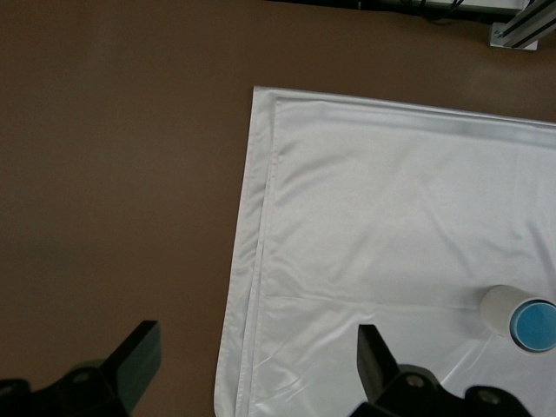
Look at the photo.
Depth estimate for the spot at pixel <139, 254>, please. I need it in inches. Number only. 24.1
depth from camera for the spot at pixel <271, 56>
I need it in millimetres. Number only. 591
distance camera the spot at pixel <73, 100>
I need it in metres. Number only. 0.600
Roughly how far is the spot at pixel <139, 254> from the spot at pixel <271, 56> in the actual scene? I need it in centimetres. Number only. 42.9
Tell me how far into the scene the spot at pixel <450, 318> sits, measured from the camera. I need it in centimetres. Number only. 60.9
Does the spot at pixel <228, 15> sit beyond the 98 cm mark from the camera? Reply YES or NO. NO
